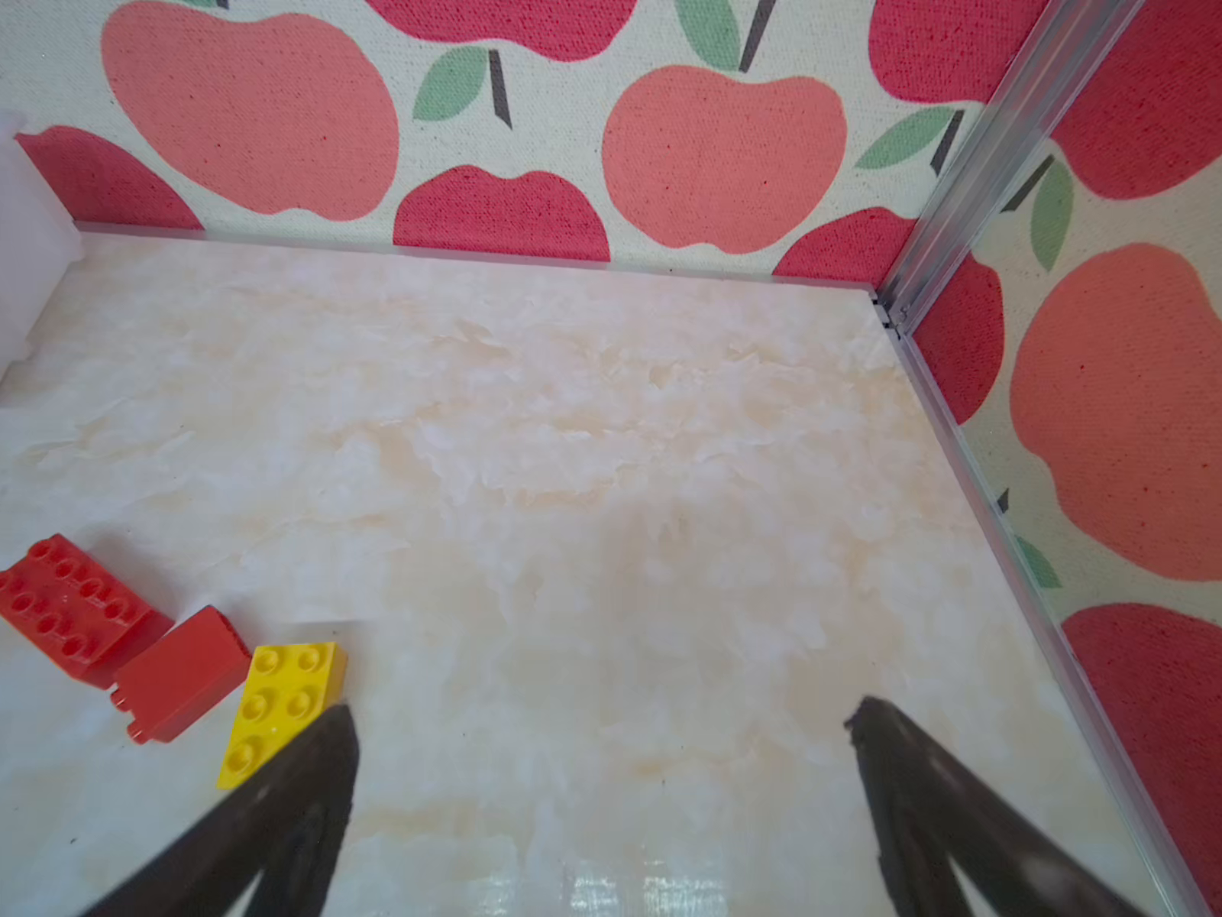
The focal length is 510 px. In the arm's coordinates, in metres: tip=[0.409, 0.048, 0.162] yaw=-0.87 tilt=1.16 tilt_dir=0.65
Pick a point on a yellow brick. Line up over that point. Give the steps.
Yellow brick: at (282, 707)
Where the gripper would land: (563, 828)
Error right in the image ≈ -0.114 m
Error up in the image ≈ 0.032 m
Image right, in the arm's axes = (cos(yaw), sin(yaw)) = (cos(-0.87), sin(-0.87)) = (0.645, -0.764)
Image up, in the arm's axes = (-sin(yaw), cos(yaw)) = (0.764, 0.645)
Move = error right × image right + error up × image up = -0.114 × (0.645, -0.764) + 0.032 × (0.764, 0.645) = (-0.049, 0.108) m
New position = tip + move = (0.409, 0.048) + (-0.049, 0.108) = (0.360, 0.156) m
Length of the move = √((-0.049)² + 0.108²) = 0.119 m
Lined up before moving (within 0.02 m)? 0.119 ≥ 0.02, so no
